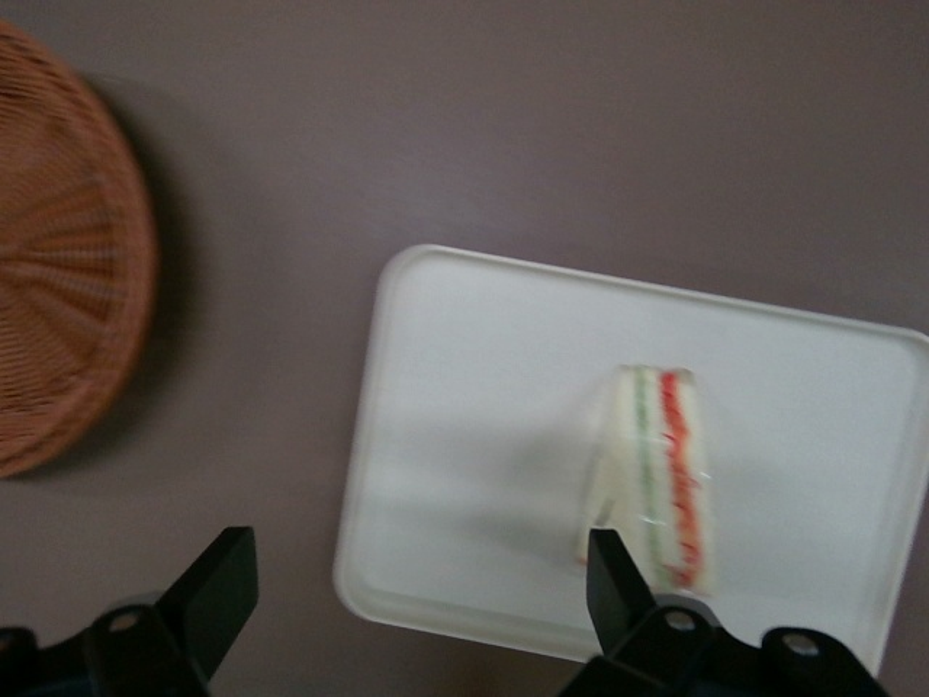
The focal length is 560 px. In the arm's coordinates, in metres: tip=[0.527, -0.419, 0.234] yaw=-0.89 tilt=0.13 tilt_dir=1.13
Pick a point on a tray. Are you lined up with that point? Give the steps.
Tray: at (495, 378)
Spot straight below the gripper: (467, 415)
Offset right in the image ≈ 0.019 m
Offset up in the image ≈ 0.025 m
Image right, in the arm's axes = (cos(yaw), sin(yaw)) = (cos(-0.89), sin(-0.89)) = (0.629, -0.777)
Image up, in the arm's axes = (-sin(yaw), cos(yaw)) = (0.777, 0.629)
Move = offset right * image right + offset up * image up = 0.019 * (0.629, -0.777) + 0.025 * (0.777, 0.629) = (0.031, 0.001) m
New position = tip + move = (0.527, -0.419) + (0.031, 0.001) = (0.558, -0.418) m
Distance to move = sqrt(0.031^2 + 0.001^2) = 0.031 m
Lined up (within 0.02 m)? 0.031 >= 0.02, so no
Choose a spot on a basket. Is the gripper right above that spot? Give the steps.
Basket: at (57, 263)
Spot straight below the gripper: (467, 415)
Offset right in the image ≈ -0.279 m
Offset up in the image ≈ 0.107 m
Image right, in the arm's axes = (cos(yaw), sin(yaw)) = (cos(-0.89), sin(-0.89)) = (0.629, -0.777)
Image up, in the arm's axes = (-sin(yaw), cos(yaw)) = (0.777, 0.629)
Move = offset right * image right + offset up * image up = -0.279 * (0.629, -0.777) + 0.107 * (0.777, 0.629) = (-0.092, 0.284) m
New position = tip + move = (0.527, -0.419) + (-0.092, 0.284) = (0.435, -0.135) m
Distance to move = sqrt((-0.092)^2 + 0.284^2) = 0.299 m
Lined up (within 0.02 m)? 0.299 >= 0.02, so no
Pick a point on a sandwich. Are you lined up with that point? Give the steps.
Sandwich: at (659, 471)
Spot straight below the gripper: (467, 415)
Offset right in the image ≈ 0.129 m
Offset up in the image ≈ -0.038 m
Image right, in the arm's axes = (cos(yaw), sin(yaw)) = (cos(-0.89), sin(-0.89)) = (0.629, -0.777)
Image up, in the arm's axes = (-sin(yaw), cos(yaw)) = (0.777, 0.629)
Move = offset right * image right + offset up * image up = 0.129 * (0.629, -0.777) + (-0.038) * (0.777, 0.629) = (0.052, -0.124) m
New position = tip + move = (0.527, -0.419) + (0.052, -0.124) = (0.579, -0.543) m
Distance to move = sqrt(0.052^2 + (-0.124)^2) = 0.134 m
Lined up (within 0.02 m)? 0.134 >= 0.02, so no
